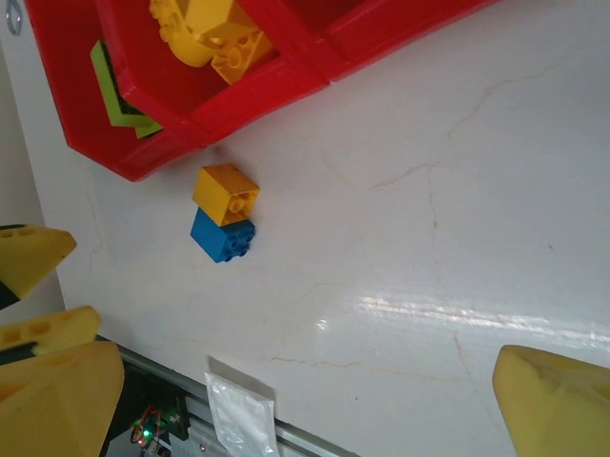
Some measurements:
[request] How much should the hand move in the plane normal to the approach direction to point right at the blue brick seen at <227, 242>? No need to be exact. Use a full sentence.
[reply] The sideways and vertical offset from the gripper's axis to the blue brick seen at <227, 242> is 2 inches left and 3 inches down.
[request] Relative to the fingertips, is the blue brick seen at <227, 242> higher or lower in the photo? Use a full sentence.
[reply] The blue brick seen at <227, 242> is higher in the photo.
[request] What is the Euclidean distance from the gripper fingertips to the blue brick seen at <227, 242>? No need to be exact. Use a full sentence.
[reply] The blue brick seen at <227, 242> sits 8 inches from the gripper's fingertips.
